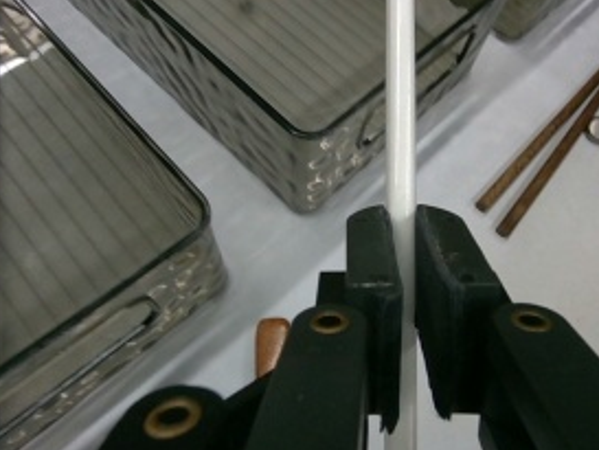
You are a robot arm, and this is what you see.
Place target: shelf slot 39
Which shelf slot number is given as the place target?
The place target is shelf slot 39.

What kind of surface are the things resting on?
They are resting on a plain, pale white or light grey surface.

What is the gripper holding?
A thin white stick

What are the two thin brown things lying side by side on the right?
They look like a pair of wooden chopsticks.

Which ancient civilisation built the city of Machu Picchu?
Machu Picchu was built by the Inca.

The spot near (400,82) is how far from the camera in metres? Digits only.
0.085

